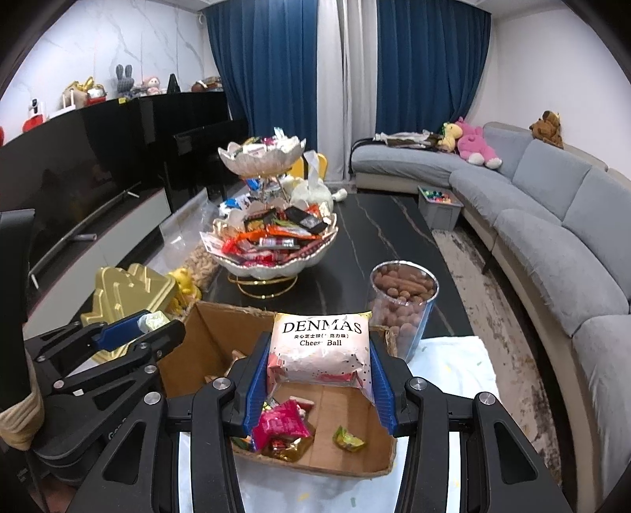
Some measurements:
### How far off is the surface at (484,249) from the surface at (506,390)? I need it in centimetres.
97.7

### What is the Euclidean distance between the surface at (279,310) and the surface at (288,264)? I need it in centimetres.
11.2

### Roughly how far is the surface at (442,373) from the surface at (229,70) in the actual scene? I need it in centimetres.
298.9

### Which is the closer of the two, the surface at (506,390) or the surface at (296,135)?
surface at (506,390)

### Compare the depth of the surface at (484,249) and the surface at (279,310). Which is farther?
surface at (484,249)

